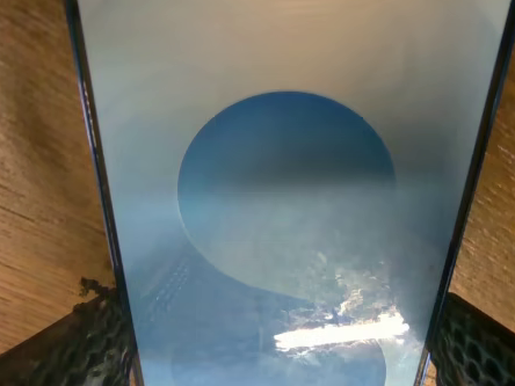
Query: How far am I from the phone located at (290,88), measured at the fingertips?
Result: 5.6 centimetres
